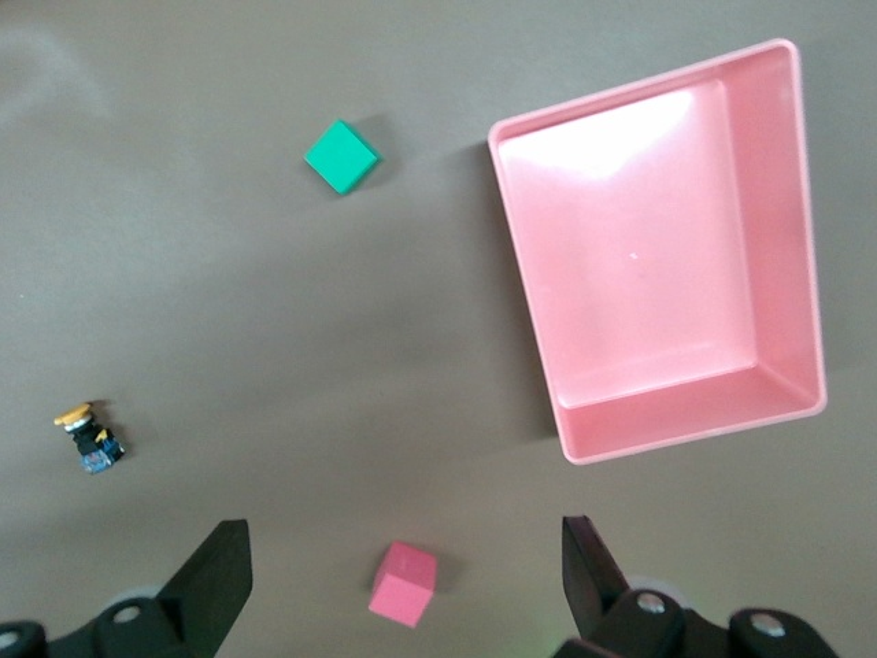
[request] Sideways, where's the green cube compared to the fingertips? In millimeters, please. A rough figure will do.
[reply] 77 to the left
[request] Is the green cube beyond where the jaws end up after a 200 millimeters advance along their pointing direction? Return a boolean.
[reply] True
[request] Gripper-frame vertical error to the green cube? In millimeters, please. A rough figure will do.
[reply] 182 up
